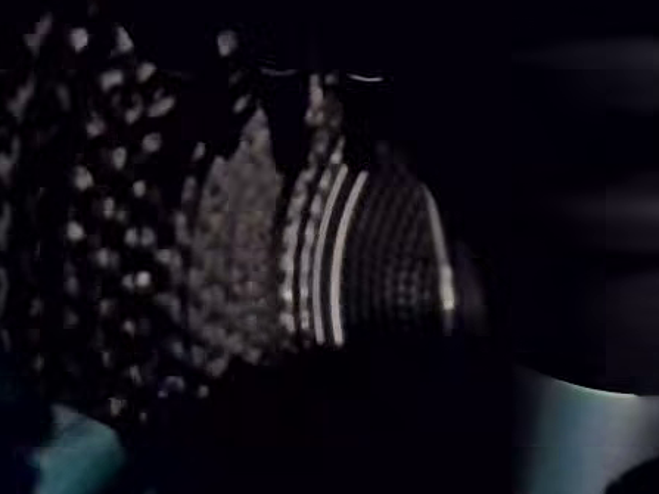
- If I'm looking through this camera, how far away is the surface at 625,108 (mm)? No need to be exact. Just the number.
= 47
- depth from camera for the surface at 227,149
I need it in mm. No need to be exact. Just the number.
= 120
- In terms of distance from the camera, does the surface at 176,74 exceed the surface at 615,248? (Y/N)
= Y
- What's the camera depth reading for the surface at 232,28 (mm)? No need to be exact. Just the number.
= 74
